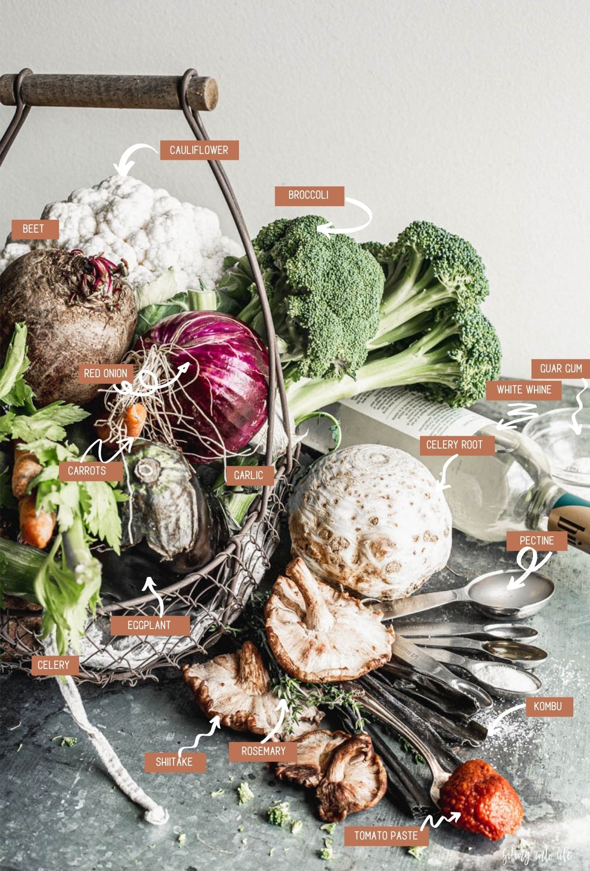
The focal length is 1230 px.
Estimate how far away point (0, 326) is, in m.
0.72
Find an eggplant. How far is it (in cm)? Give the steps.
Pixel: (170, 509)
Opposite edges: (134, 444), (204, 564)
Size in pixels = sqrt((204 - 134)^2 + (564 - 444)^2) = 139 px
Real size ≈ 7.6 cm
Distance from the camera = focal length * real size / size in pixels = 1230 * 7.6 / 139 = 67.3 cm
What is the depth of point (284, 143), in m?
1.06
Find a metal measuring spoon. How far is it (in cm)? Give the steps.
Pixel: (483, 597)
Opposite edges: (378, 606), (554, 589)
Size in pixels = sqrt((554 - 378)^2 + (606 - 589)^2) = 177 px
Real size ≈ 11.3 cm
Distance from the camera = focal length * real size / size in pixels = 1230 * 11.3 / 177 = 78.5 cm
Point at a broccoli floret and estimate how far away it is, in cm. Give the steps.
Pixel: (417, 365)
Opposite edges: (290, 400), (499, 342)
Size in pixels = sqrt((499 - 290)^2 + (400 - 342)^2) = 217 px
Real size ≈ 15.7 cm
Distance from the camera = focal length * real size / size in pixels = 1230 * 15.7 / 217 = 89.0 cm
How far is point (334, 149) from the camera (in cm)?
105.7
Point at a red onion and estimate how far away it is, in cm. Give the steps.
Pixel: (207, 382)
Opposite edges: (190, 313), (226, 456)
Size in pixels = sqrt((226 - 190)^2 + (456 - 313)^2) = 147 px
Real size ≈ 8.9 cm
Distance from the camera = focal length * real size / size in pixels = 1230 * 8.9 / 147 = 74.5 cm
